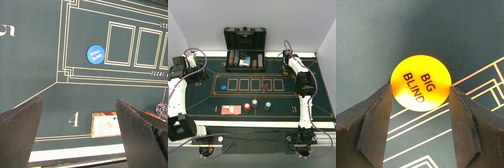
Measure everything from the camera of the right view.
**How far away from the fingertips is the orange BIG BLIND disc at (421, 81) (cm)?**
about 1.0 centimetres

